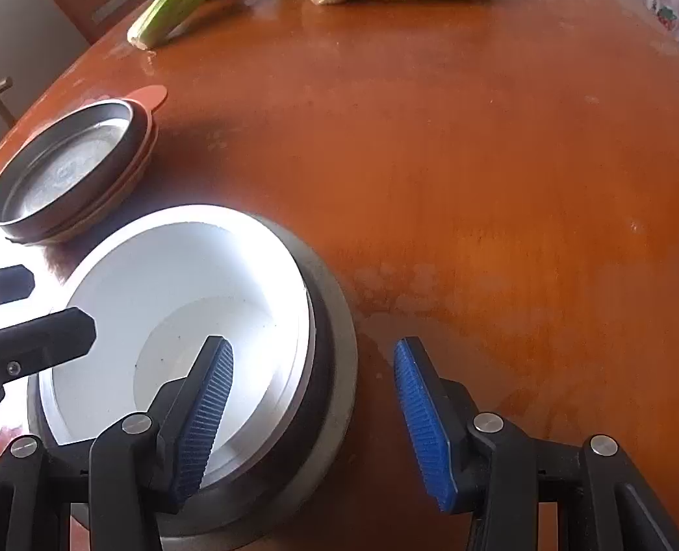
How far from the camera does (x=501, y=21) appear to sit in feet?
1.055

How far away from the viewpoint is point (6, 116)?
718 millimetres

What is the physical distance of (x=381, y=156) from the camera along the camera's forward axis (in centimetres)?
23.7

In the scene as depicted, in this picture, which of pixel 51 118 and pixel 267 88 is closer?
pixel 267 88

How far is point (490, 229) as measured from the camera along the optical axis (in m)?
0.200

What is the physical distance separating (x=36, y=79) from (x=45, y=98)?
845mm

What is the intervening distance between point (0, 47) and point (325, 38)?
3.764 ft

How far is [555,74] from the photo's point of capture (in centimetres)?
26.6

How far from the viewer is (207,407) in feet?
0.314

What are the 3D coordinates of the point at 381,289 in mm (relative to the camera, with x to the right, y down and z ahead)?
(20, 7, 191)

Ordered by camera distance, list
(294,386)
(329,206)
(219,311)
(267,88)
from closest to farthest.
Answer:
(294,386)
(219,311)
(329,206)
(267,88)

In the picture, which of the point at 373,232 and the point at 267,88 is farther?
the point at 267,88

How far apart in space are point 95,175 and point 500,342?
23.4 centimetres

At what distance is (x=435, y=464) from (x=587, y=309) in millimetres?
136

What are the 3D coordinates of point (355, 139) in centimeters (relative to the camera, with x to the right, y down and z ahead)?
(1.1, -8.8, 24.8)

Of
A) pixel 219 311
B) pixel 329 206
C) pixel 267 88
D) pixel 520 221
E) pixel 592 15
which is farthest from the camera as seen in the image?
pixel 592 15

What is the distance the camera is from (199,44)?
0.372 m

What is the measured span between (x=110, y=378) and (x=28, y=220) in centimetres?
12.1

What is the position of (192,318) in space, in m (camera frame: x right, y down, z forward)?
(-0.066, 0.020, 0.172)

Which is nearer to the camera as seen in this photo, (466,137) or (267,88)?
(466,137)

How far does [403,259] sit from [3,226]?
0.242 meters

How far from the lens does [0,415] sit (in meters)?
0.173

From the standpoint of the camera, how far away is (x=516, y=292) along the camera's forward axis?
179 millimetres
